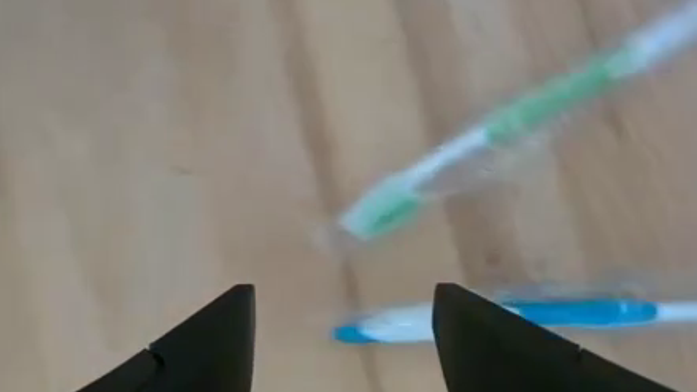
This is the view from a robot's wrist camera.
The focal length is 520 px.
Q1. What's the camera depth reading for the spot at 297,48? No need to be exact.
A1. about 22 cm

Q2. What's the camera depth reading for the spot at 494,243? No need to be exact.
A2. about 21 cm

Q3. What's the camera depth reading for the spot at 157,154? No need to be exact.
A3. about 22 cm

Q4. What's the camera depth reading for the spot at 121,354? No need to be exact.
A4. about 21 cm

Q5. What's the camera depth reading for the spot at 24,132? No need to be exact.
A5. about 22 cm

Q6. What's the camera depth reading for the spot at 108,213? No need to be exact.
A6. about 22 cm

Q7. Distance, the spot at 691,359 to the spot at 108,213? No need to be exact.
A7. about 24 cm

